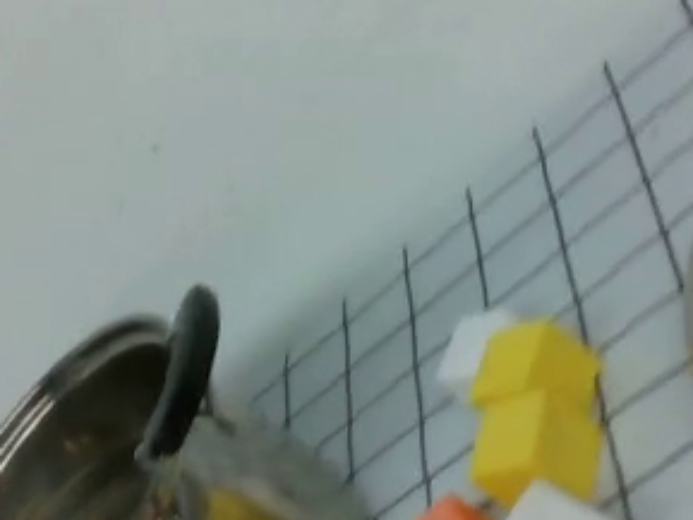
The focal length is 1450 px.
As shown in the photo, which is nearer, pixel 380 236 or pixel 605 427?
pixel 605 427

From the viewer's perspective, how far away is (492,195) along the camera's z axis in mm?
777

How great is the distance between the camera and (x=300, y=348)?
840 millimetres

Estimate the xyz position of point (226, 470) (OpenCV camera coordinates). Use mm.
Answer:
(-51, 90, 617)

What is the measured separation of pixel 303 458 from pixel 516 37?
0.833 feet

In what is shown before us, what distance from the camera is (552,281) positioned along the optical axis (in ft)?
2.265

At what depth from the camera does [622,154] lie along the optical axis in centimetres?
70.9

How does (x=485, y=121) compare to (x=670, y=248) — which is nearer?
(x=670, y=248)

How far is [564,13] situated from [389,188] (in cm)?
13.6

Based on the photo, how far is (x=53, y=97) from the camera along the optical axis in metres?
0.778

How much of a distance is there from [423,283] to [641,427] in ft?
0.695

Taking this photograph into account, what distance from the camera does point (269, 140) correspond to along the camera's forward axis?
80.1 centimetres

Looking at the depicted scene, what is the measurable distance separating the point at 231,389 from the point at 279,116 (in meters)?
0.184

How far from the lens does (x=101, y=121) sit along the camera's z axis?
788 millimetres

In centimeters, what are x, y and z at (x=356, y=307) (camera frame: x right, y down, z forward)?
(0.5, 2.7, 82.0)

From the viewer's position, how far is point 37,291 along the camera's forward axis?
849mm

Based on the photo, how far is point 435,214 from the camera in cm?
81.2

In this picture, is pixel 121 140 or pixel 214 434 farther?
pixel 121 140

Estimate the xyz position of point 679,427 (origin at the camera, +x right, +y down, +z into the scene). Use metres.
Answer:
(0.129, 0.066, 0.571)

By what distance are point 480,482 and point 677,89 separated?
0.225 meters
